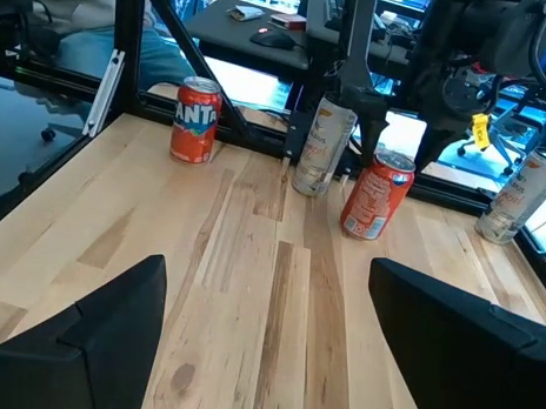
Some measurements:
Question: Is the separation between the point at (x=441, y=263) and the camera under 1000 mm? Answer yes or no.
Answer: yes

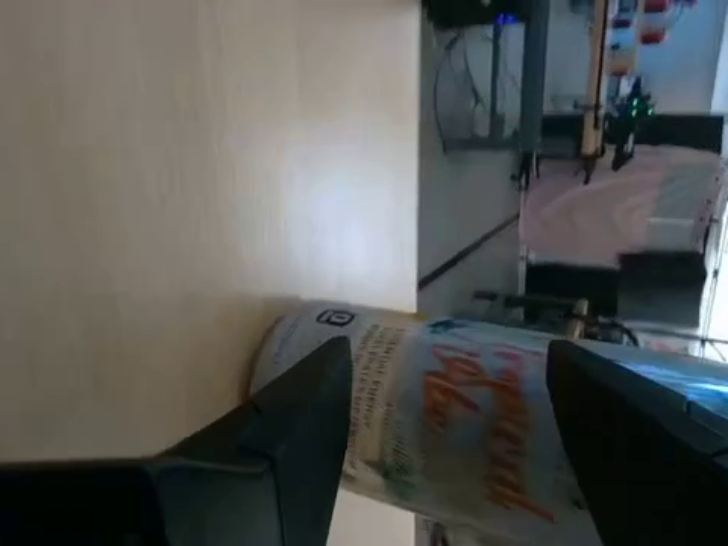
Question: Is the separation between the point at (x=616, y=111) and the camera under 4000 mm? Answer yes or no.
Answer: yes

